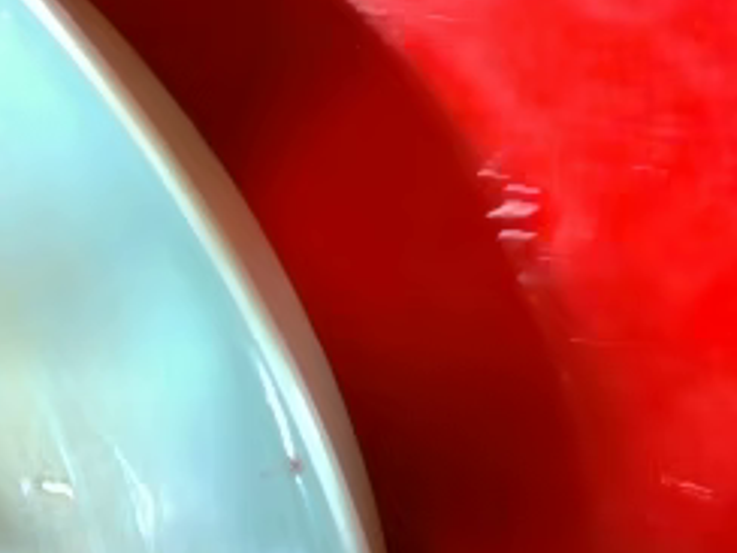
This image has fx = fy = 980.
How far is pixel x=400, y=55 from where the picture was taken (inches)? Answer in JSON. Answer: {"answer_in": 3.2}
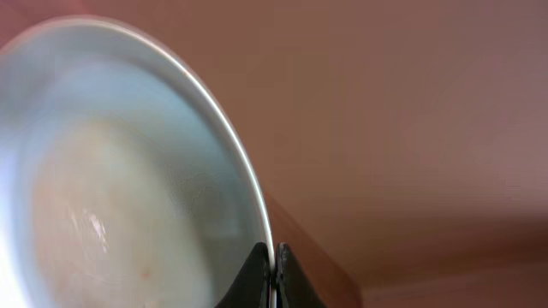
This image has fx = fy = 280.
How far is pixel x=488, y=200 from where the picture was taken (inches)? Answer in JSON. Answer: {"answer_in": 22.7}
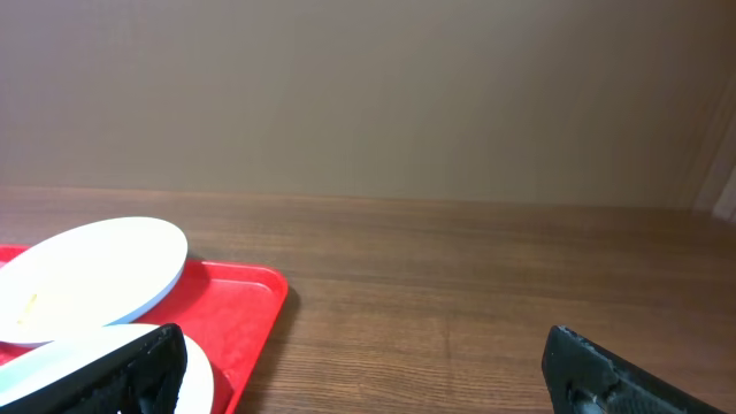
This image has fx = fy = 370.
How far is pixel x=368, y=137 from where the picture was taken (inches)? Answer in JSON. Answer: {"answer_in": 22.9}
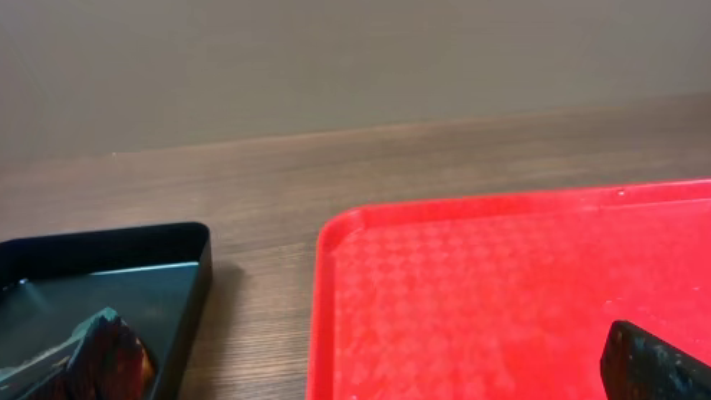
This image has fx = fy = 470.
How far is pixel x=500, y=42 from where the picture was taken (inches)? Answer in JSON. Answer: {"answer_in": 22.6}
